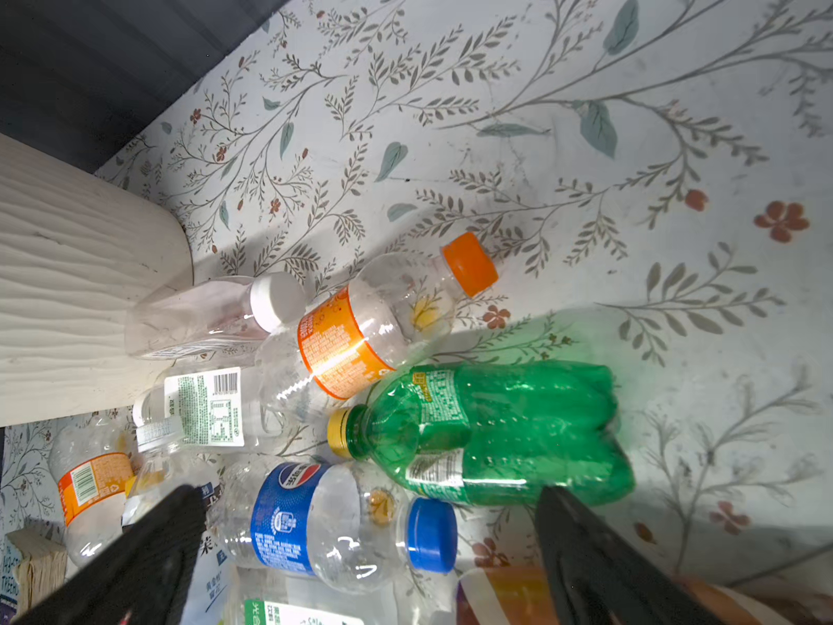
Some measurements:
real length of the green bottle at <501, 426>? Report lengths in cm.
14.4
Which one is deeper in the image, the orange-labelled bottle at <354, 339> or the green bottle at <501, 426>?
orange-labelled bottle
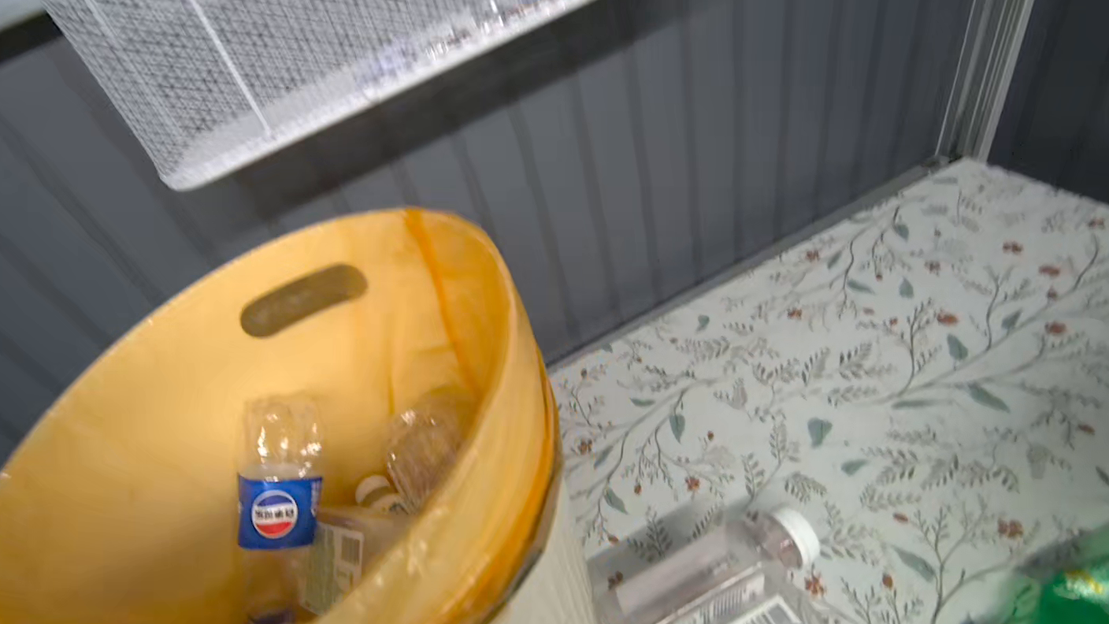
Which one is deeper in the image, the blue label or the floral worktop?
floral worktop
